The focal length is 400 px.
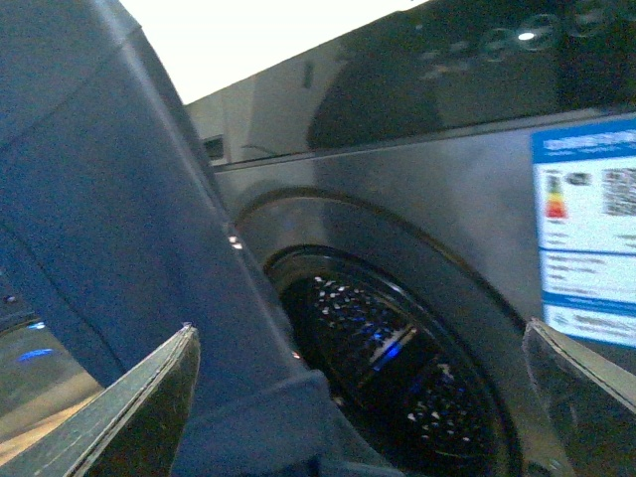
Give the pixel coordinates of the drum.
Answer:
(397,369)

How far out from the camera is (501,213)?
25.1 centimetres

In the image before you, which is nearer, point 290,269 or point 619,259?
point 619,259

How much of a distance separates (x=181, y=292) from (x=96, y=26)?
150 mm

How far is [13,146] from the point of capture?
0.214m

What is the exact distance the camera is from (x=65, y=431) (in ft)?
0.209

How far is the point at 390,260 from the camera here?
0.345 metres

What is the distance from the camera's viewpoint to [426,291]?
0.329 m

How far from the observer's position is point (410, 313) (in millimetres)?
357

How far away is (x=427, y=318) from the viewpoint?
343 mm

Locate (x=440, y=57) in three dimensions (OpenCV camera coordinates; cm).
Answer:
(7.5, -11.5, 24.3)

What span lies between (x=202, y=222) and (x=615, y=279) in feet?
0.768

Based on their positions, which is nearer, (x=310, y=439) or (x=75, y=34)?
(x=75, y=34)

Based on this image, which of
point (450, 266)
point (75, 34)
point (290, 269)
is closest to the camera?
point (75, 34)

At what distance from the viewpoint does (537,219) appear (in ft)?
0.774

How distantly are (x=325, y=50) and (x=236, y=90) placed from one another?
147mm

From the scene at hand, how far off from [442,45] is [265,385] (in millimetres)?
236

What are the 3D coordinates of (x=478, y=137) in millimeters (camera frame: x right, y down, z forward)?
(99, -66, 245)
